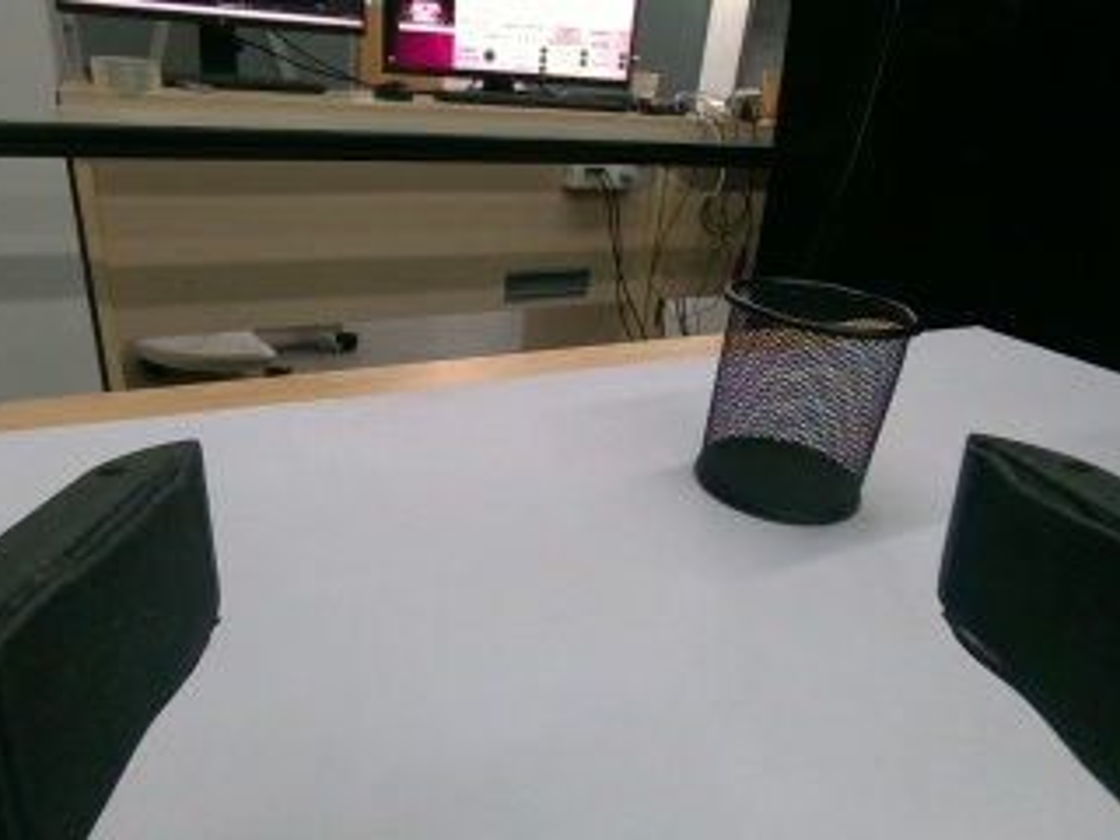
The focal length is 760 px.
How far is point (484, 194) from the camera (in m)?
1.516
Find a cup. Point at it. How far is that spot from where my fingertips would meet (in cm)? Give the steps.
Where the fingertips would meet: pixel (562, 470), depth: about 11.4 cm
Cup: pixel (820, 337), depth: about 32.4 cm
Forward = object depth - fingertip depth = 32.4 - 11.4 = 21.0 cm
Right of the fingertips: about 12.8 cm
Down from the fingertips: about -4.3 cm
Total distance = sqrt(forward^2 + right^2 + down^2) = sqrt(21.0^2 + 12.8^2 + (-4.3)^2) = 25.0 cm
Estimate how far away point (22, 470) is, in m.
0.358
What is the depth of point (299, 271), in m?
1.441
